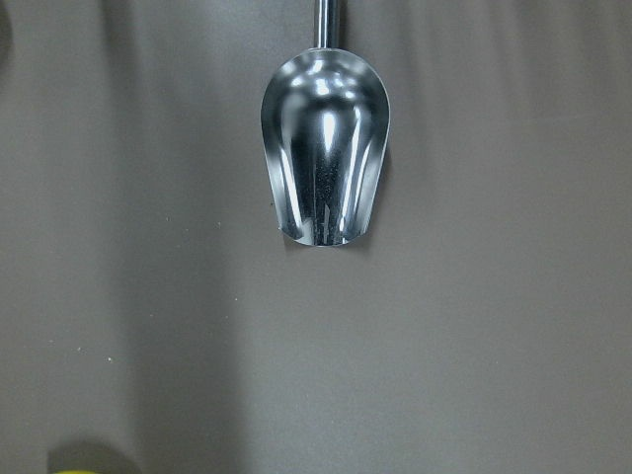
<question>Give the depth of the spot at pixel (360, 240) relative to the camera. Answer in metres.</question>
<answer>~0.373 metres</answer>
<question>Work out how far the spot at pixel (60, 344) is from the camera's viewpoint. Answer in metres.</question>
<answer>~0.372 metres</answer>
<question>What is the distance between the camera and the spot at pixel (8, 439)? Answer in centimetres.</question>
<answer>~37.0 centimetres</answer>
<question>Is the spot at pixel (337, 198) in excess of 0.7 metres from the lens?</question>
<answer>no</answer>
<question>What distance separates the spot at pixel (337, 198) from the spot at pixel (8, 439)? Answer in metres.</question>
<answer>~0.331 metres</answer>
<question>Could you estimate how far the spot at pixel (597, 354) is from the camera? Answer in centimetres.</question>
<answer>~37.1 centimetres</answer>
